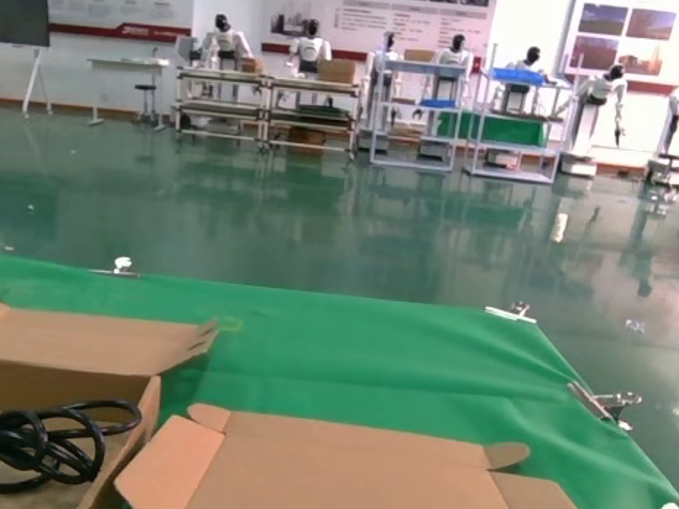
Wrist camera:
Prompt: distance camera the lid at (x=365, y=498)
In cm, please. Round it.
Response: 41 centimeters.

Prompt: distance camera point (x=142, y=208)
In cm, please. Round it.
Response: 406 centimeters.

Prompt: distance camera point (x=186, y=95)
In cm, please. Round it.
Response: 616 centimeters.

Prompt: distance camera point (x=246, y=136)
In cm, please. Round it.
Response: 656 centimeters.

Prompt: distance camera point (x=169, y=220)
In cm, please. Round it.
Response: 389 centimeters.

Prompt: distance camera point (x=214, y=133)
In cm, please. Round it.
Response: 647 centimeters.

